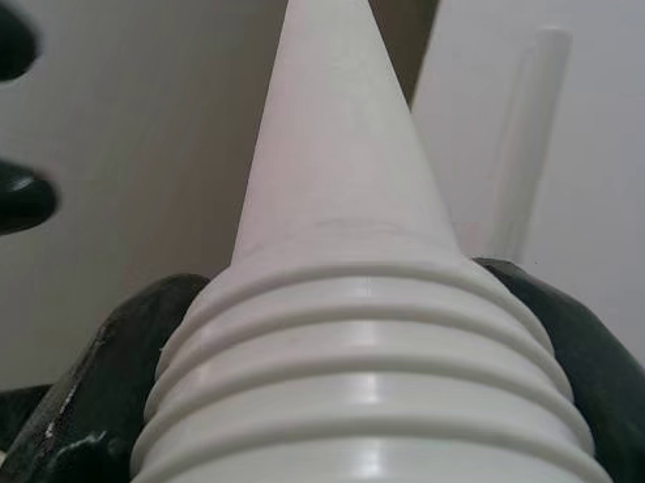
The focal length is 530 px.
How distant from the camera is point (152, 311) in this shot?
71 millimetres

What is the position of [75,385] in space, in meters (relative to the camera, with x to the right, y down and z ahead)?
(-0.030, 0.017, 0.062)

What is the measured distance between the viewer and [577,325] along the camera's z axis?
0.233ft

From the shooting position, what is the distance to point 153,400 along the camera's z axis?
2.34 inches

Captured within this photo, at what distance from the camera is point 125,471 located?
5.9 centimetres

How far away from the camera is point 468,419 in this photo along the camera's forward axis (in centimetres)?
5.4

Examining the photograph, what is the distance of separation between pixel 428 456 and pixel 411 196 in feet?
0.108

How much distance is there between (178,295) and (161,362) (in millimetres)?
13

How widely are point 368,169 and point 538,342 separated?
3.0 cm

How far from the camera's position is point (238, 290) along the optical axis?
0.194 ft

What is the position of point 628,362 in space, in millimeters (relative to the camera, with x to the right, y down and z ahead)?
(38, 15, 68)

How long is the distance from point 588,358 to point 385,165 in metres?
0.035

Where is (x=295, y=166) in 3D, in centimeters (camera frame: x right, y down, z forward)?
(-0.4, -1.1, 7.5)

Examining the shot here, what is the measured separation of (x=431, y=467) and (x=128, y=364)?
37 millimetres

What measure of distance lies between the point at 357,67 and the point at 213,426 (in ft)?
0.209

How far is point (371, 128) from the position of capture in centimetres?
7.9

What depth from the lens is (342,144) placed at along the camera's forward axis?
7.5cm

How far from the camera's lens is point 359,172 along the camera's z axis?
71mm
